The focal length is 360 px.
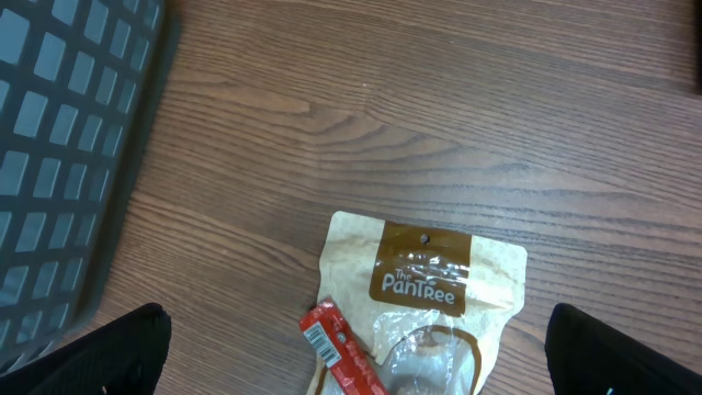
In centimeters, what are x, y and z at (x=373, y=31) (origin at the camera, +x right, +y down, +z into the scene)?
(1.9, -14.7, 31.3)

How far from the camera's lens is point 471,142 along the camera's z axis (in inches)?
11.46

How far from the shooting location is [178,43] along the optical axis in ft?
1.111

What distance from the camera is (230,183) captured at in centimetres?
31.8

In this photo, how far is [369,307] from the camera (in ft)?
0.928

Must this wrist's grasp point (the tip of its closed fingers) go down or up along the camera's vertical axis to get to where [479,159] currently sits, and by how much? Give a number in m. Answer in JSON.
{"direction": "up", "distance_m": 0.065}

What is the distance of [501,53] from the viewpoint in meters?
0.294

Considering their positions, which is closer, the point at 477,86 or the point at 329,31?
the point at 477,86

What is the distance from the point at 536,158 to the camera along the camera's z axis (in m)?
0.282

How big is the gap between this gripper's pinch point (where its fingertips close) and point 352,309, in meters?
0.202

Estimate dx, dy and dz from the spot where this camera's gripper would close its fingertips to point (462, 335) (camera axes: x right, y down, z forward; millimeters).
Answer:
(83, 68, 170)

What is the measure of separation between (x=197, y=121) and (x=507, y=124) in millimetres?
272

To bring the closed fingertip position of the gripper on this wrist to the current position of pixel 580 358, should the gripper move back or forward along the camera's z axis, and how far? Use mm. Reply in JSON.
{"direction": "back", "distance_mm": 21}

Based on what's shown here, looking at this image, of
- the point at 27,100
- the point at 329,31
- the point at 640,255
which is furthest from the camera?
the point at 329,31

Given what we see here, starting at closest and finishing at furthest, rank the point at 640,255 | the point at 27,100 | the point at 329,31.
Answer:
the point at 27,100, the point at 640,255, the point at 329,31

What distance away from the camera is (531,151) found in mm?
283

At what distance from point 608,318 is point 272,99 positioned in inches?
12.73

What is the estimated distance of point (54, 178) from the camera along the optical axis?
0.775 feet

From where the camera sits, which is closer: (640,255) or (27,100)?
(27,100)

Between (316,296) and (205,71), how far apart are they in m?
0.230

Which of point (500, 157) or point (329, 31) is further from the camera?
point (329, 31)

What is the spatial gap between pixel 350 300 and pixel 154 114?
0.817 feet

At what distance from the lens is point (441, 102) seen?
0.977ft

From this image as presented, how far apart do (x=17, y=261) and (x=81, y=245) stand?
51 mm

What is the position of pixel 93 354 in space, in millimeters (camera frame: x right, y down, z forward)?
(-50, 30, 68)

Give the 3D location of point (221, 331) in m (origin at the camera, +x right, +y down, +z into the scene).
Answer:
(-0.113, 0.115, 0.307)

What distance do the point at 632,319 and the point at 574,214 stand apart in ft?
0.283
